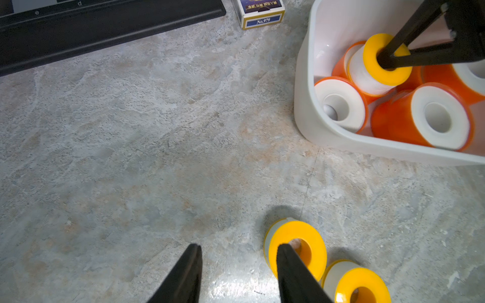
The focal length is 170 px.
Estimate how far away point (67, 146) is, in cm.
18.8
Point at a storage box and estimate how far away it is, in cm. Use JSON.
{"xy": [258, 13], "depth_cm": 22.1}
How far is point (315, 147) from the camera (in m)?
0.215
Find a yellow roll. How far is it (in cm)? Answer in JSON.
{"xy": [288, 228], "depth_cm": 17.5}
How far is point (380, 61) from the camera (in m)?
0.185
